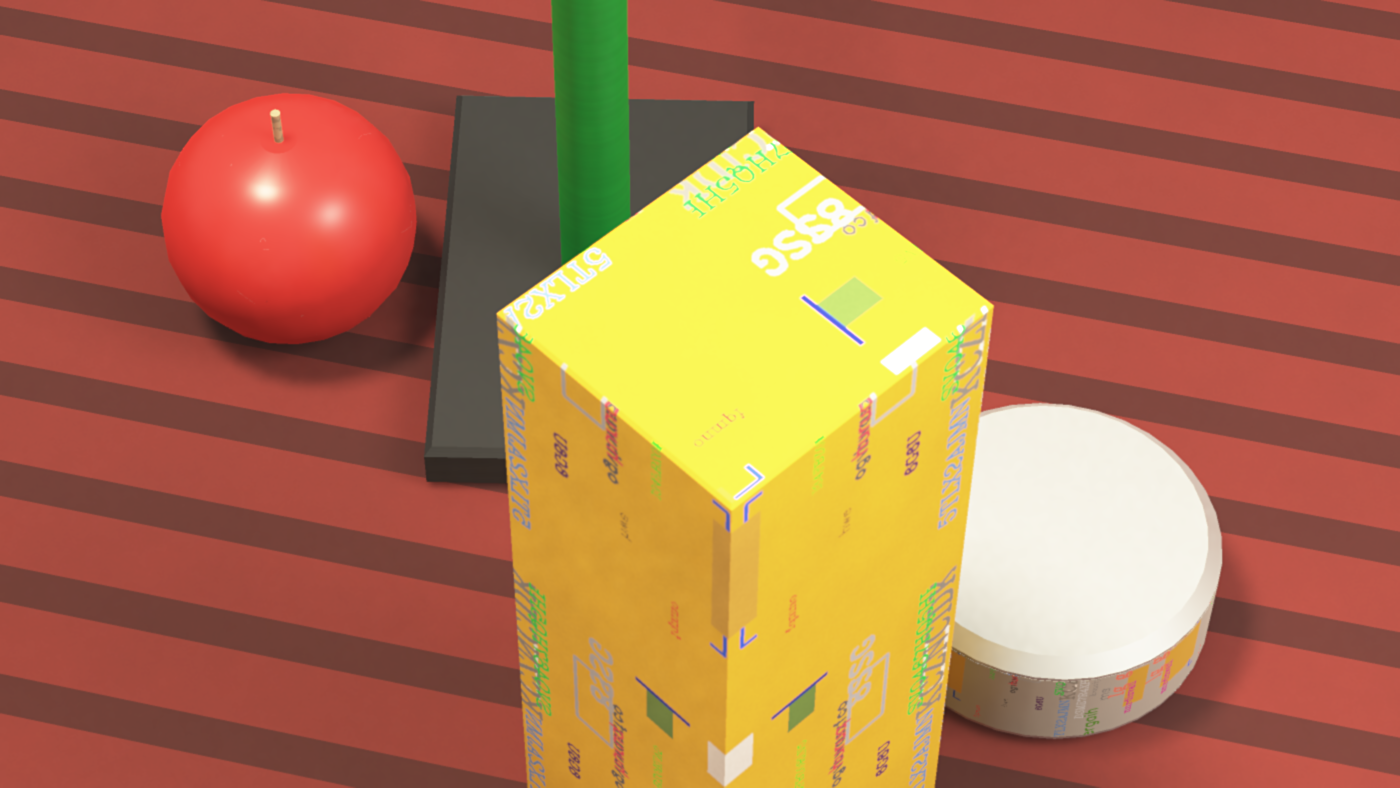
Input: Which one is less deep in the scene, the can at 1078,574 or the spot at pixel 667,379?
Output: the spot at pixel 667,379
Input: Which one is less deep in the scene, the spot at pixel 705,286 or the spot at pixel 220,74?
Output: the spot at pixel 705,286
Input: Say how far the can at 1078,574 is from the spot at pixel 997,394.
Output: 92 millimeters
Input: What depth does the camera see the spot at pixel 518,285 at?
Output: 885 millimeters
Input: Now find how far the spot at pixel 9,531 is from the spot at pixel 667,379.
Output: 282 millimeters
